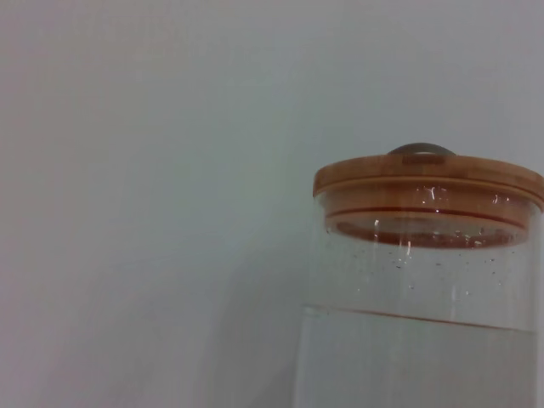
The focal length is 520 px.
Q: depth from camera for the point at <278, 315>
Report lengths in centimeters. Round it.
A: 45 cm.
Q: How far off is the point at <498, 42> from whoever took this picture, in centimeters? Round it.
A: 54 cm.
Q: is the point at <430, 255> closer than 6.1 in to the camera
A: Nope.
